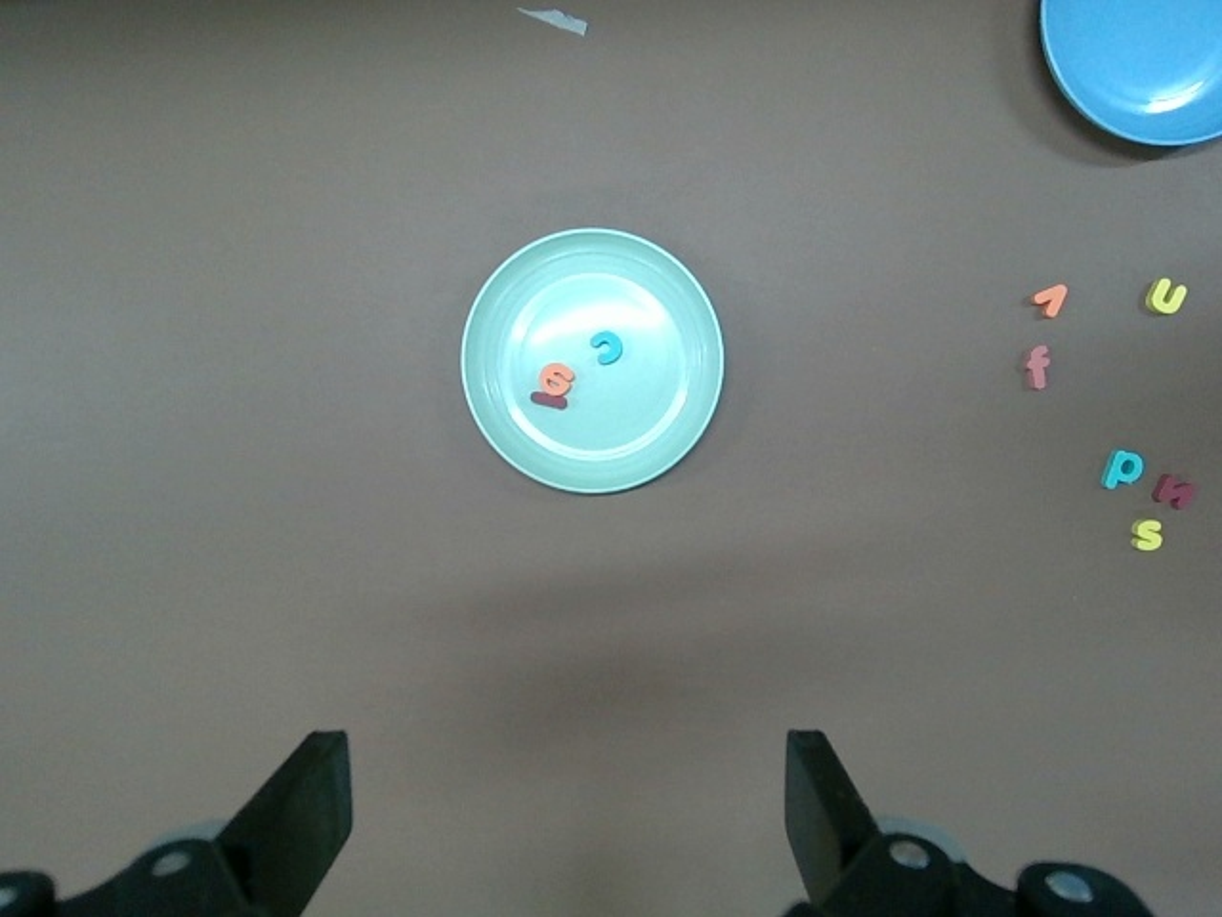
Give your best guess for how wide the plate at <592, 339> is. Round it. 20 cm
